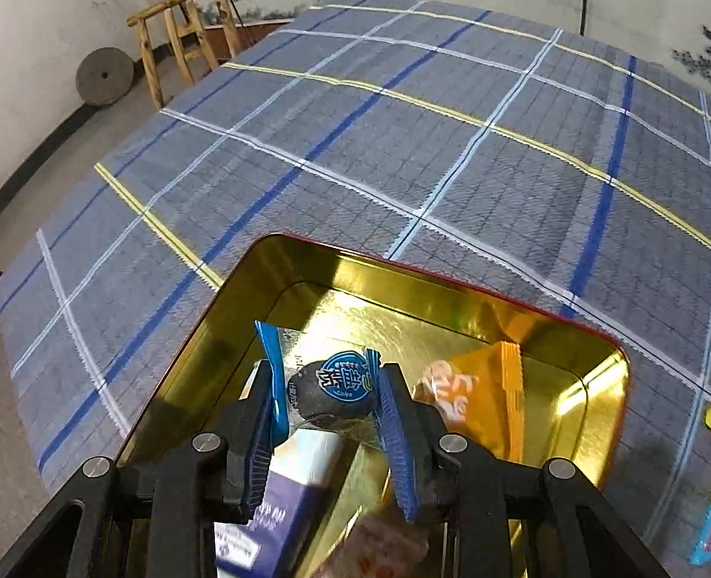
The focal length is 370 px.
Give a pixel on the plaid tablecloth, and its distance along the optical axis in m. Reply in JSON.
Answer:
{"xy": [447, 139], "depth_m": 0.259}

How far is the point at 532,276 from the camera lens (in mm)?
193

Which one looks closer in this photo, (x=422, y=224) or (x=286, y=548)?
(x=286, y=548)

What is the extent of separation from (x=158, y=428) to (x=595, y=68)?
0.49m

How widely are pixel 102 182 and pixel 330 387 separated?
0.38m

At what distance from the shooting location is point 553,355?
154mm

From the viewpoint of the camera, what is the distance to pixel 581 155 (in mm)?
230

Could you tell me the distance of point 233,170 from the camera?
28.4 centimetres

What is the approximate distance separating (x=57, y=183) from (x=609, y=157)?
2638 millimetres

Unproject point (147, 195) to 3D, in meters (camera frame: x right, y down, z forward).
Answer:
(-0.190, -0.085, 0.295)

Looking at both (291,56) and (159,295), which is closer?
(159,295)

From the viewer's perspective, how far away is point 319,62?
1.189 ft

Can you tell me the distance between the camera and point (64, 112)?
1.94m

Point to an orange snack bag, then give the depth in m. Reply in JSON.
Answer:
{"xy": [483, 389], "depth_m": 0.135}

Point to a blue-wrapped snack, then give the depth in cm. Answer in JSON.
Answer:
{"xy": [333, 391], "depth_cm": 11.1}

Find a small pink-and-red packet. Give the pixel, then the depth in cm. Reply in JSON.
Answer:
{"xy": [365, 570], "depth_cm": 11.5}

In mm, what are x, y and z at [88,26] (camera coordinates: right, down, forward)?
(-1944, -1948, 1674)

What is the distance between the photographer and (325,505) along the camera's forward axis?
0.15 m

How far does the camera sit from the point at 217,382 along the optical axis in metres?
0.17

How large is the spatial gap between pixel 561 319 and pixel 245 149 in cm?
27.8

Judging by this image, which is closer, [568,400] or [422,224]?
[568,400]

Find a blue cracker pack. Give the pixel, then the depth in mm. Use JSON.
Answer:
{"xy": [287, 522], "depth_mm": 136}

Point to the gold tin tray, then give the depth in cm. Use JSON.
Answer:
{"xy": [453, 299], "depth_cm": 15.6}
